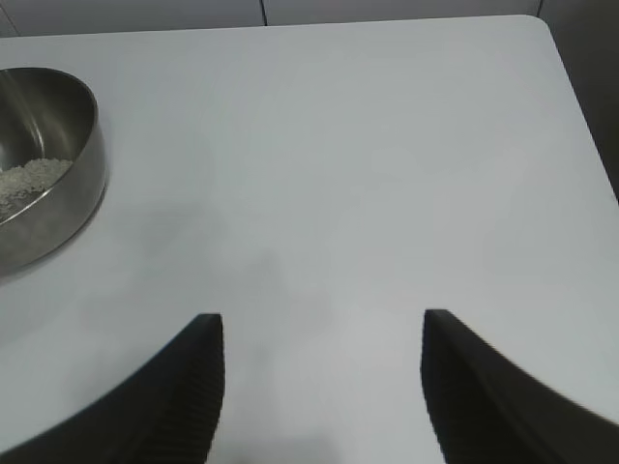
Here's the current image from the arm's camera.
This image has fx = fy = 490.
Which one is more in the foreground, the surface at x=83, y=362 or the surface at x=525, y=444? The surface at x=525, y=444 is in front.
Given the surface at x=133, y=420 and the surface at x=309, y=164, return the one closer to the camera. Pretty sure it's the surface at x=133, y=420.
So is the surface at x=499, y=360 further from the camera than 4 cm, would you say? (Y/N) Y
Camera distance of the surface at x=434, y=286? 39.6 cm.
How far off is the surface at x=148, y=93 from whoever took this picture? I'd say 58.4 cm.
